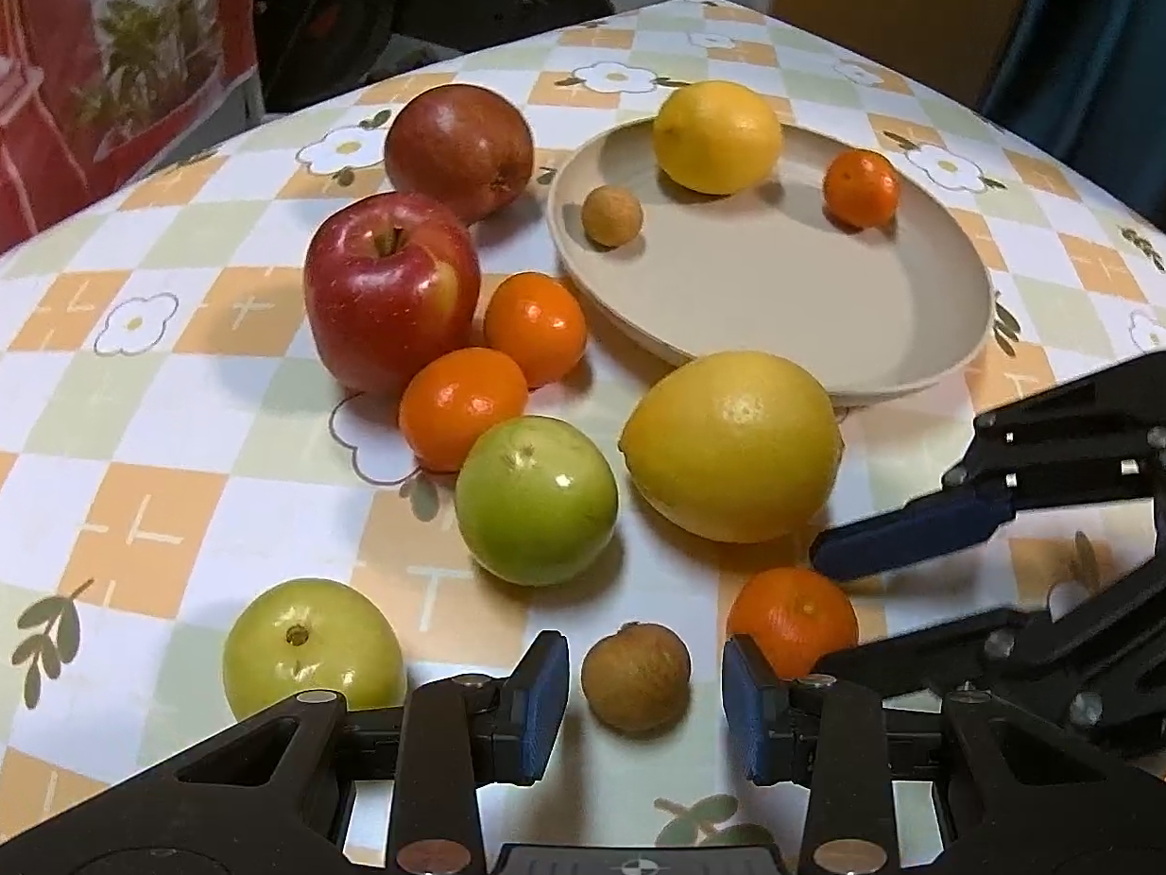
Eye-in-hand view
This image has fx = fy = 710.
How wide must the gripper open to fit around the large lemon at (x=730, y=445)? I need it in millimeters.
59 mm or so.
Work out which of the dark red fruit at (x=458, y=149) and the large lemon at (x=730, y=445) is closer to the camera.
The large lemon is in front.
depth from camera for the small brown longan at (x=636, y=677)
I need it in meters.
The depth is 0.169 m.
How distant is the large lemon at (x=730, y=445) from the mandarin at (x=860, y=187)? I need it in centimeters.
Approximately 19.1 cm.
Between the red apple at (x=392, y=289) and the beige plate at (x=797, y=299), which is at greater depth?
The beige plate is further away.
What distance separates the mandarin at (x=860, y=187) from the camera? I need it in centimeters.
I'd say 30.0 cm.
